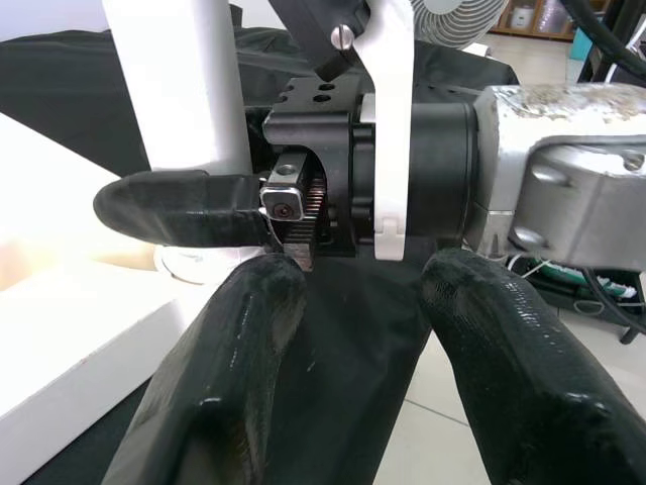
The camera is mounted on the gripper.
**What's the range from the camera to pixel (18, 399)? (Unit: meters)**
0.135 meters

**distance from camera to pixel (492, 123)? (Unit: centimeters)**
11.7 centimeters

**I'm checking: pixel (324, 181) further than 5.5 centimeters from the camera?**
yep

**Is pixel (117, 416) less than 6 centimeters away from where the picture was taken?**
nope

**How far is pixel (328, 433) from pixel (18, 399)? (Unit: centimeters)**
11.1 centimeters

